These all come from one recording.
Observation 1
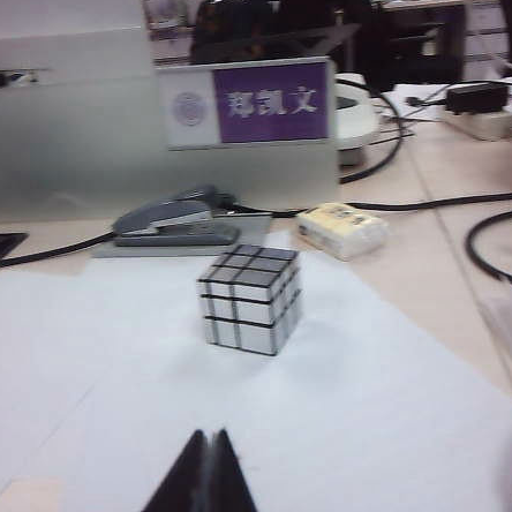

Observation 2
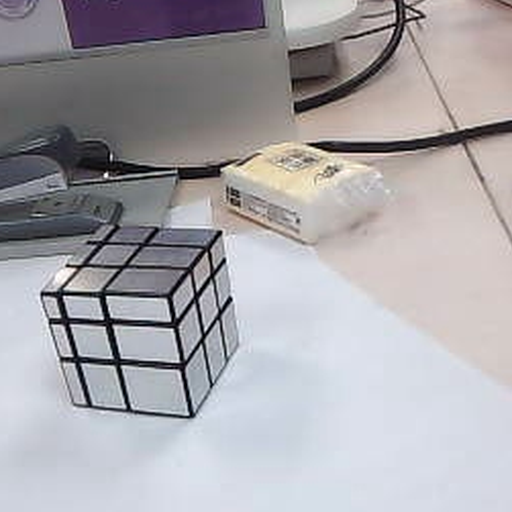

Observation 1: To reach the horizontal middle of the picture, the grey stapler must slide right.
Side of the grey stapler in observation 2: left.
